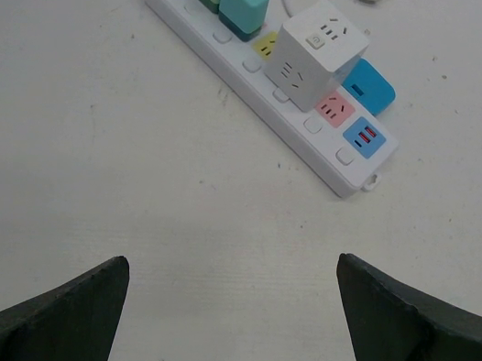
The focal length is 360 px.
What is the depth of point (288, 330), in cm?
30.3
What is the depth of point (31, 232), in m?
0.287
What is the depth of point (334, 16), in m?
0.304
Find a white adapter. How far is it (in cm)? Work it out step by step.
Position in the image: (319, 45)
Endpoints: (279, 86), (346, 19)
Size in the image = √((346 - 279)² + (86 - 19)²) = 95 px
Real size ≈ 8.0 cm
Depth = focal length × real size / size in the image = 360 × 8.0 / 95 = 30.3 cm
